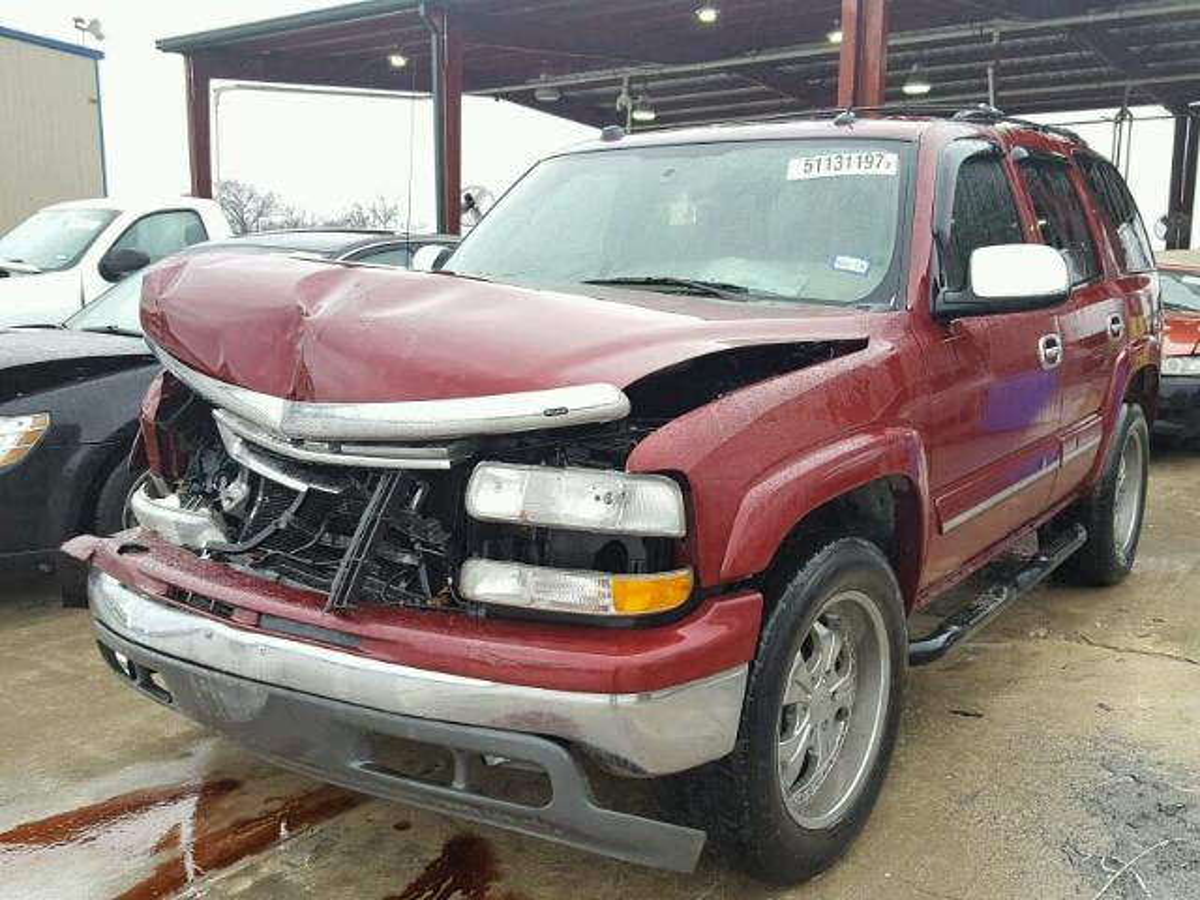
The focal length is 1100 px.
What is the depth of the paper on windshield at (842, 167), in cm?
340.6
